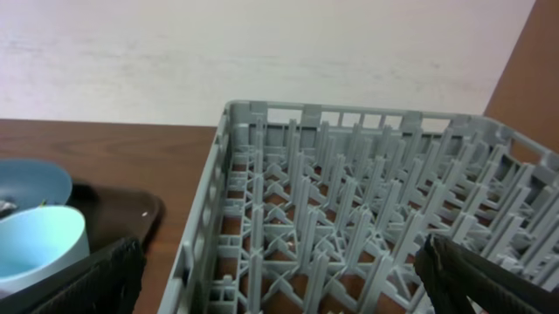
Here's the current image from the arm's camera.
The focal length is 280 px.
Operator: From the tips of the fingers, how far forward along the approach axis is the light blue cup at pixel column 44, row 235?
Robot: 0.128 m more.
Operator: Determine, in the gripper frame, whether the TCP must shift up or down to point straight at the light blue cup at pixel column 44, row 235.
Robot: It's down.
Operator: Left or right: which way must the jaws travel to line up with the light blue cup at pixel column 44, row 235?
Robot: Easy: left.
